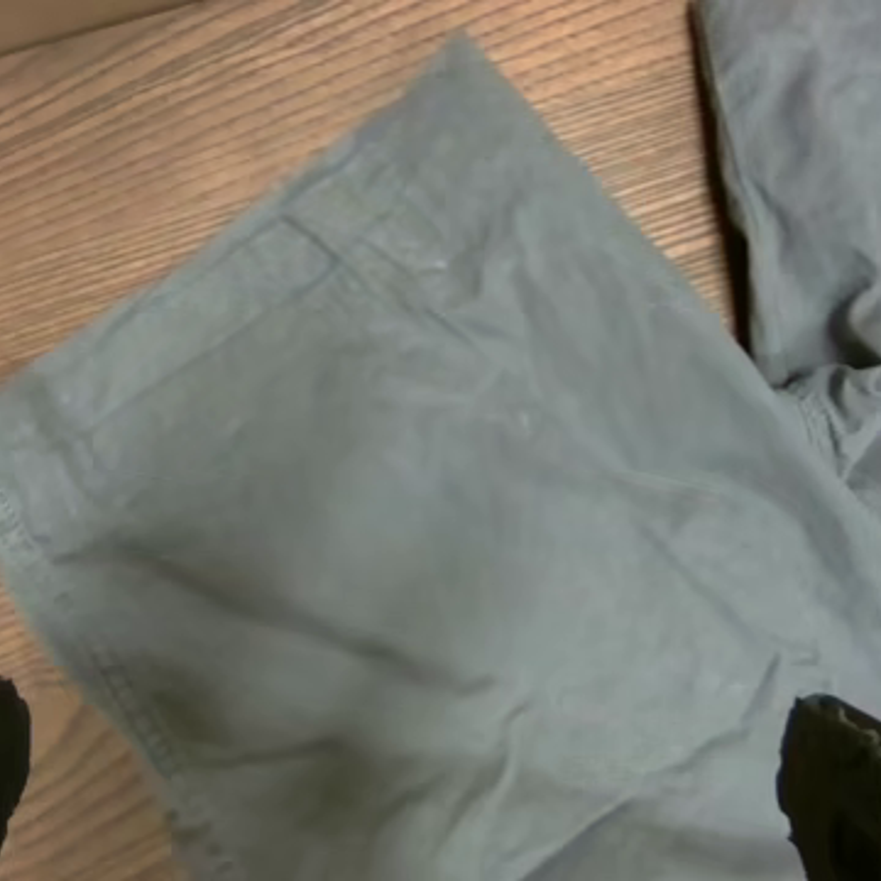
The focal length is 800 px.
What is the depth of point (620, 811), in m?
0.318
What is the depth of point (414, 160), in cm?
32.9
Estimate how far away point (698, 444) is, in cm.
32.8
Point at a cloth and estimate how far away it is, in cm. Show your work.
Position in the image: (436, 546)
Edges: (169, 800), (753, 367)
Span in pixels = √((753 - 169)² + (800 - 367)²) = 727 px
True span ≈ 29.4 cm
Depth = focal length × true span / span in pixels = 800 × 29.4 / 727 = 32.4 cm
